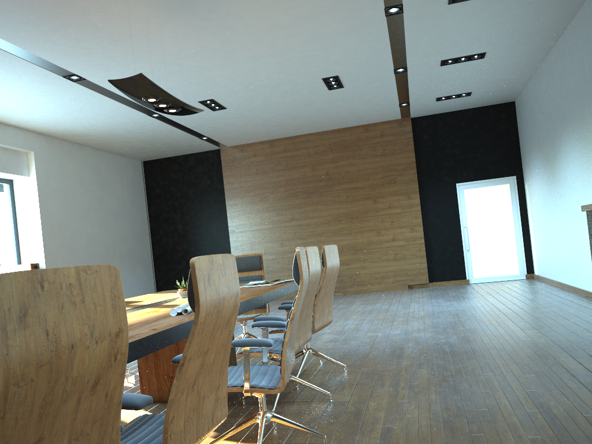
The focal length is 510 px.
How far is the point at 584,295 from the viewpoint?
7.36m

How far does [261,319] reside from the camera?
345 cm

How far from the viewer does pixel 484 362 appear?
14.1ft

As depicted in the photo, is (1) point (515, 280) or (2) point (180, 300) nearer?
(2) point (180, 300)

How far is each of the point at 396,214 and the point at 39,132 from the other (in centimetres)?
721

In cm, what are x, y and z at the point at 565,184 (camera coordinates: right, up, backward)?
(410, 94, -780)

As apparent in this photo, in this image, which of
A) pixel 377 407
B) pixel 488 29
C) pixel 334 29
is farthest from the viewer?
pixel 488 29

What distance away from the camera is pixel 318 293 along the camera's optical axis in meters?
4.34

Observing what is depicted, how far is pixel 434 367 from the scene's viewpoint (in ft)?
14.1

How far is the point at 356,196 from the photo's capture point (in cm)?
1138

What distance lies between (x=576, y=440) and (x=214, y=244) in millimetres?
10312

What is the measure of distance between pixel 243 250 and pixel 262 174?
5.96 ft

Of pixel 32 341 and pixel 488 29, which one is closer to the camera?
pixel 32 341

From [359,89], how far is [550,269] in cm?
472

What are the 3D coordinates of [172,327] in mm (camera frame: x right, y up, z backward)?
(-603, -400, -2502)

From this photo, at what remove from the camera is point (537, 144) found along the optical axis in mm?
9219

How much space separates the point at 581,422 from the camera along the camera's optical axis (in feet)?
9.22

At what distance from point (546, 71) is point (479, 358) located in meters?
5.78

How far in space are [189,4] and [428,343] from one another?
4256 millimetres

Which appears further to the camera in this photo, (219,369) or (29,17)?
(29,17)

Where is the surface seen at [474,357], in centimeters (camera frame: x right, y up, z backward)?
(157, -98, -451)

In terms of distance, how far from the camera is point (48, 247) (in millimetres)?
9192

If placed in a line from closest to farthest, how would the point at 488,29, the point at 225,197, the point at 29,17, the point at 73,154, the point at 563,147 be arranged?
the point at 29,17 < the point at 488,29 < the point at 563,147 < the point at 73,154 < the point at 225,197
